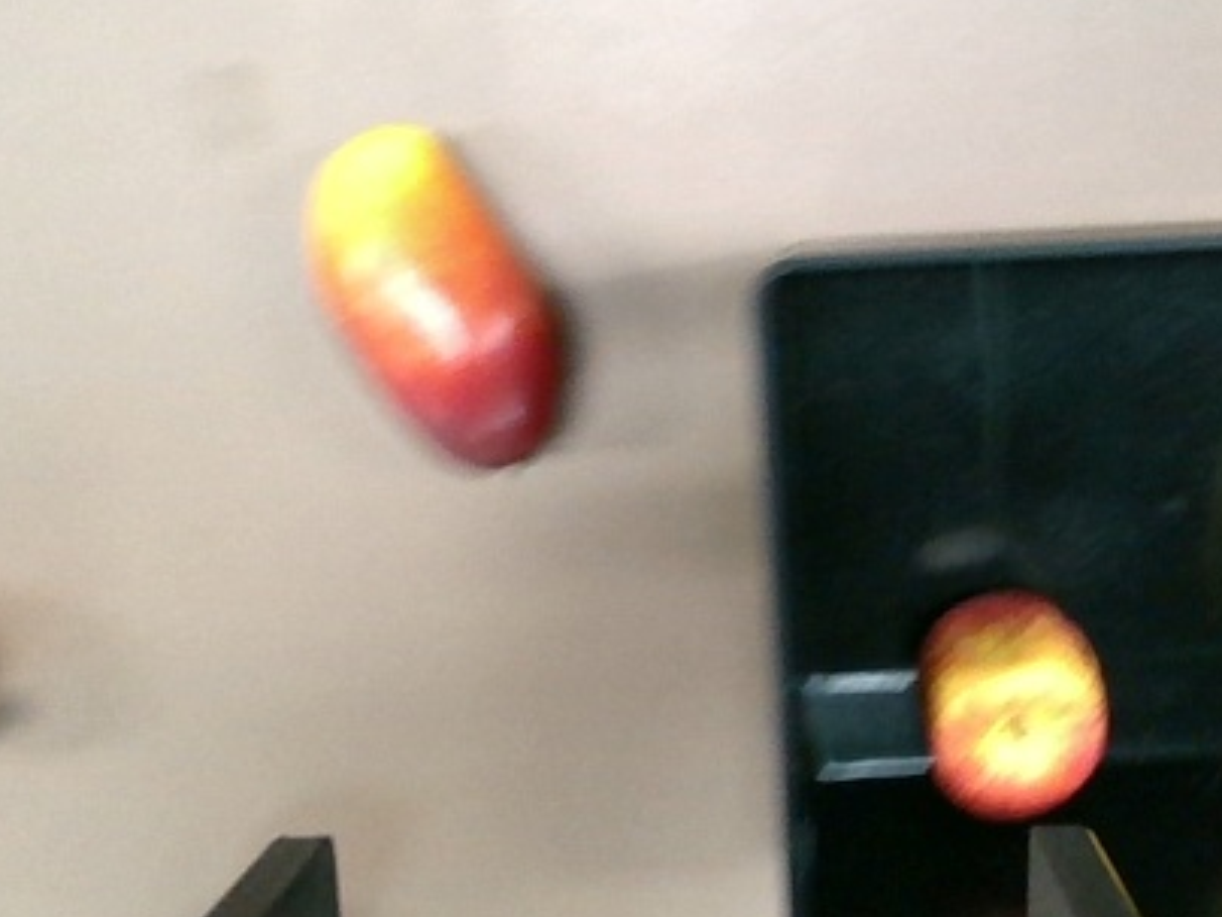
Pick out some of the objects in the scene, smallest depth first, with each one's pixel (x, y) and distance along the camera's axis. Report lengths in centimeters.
- red yellow apple: [406, 255], 37.7 cm
- red yellow apple: [1014, 694], 41.8 cm

